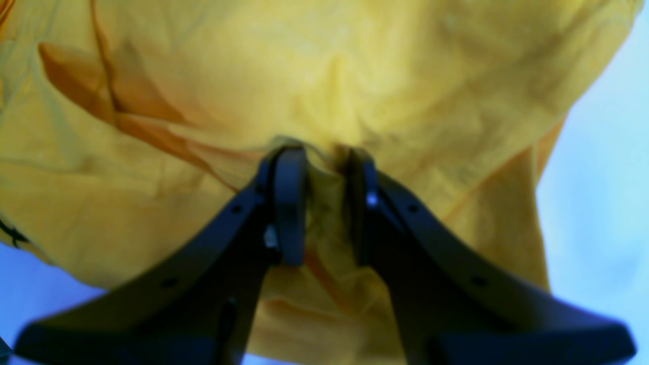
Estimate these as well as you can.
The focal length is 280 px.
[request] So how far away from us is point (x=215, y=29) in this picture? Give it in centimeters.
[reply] around 11.3cm
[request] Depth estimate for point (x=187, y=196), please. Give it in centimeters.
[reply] around 12.2cm
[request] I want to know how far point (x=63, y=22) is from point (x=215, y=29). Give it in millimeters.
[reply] around 79mm
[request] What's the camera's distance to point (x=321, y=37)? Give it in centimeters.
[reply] around 11.2cm
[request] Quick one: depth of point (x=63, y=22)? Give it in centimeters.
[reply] around 12.7cm
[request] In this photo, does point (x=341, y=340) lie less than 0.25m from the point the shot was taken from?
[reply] yes
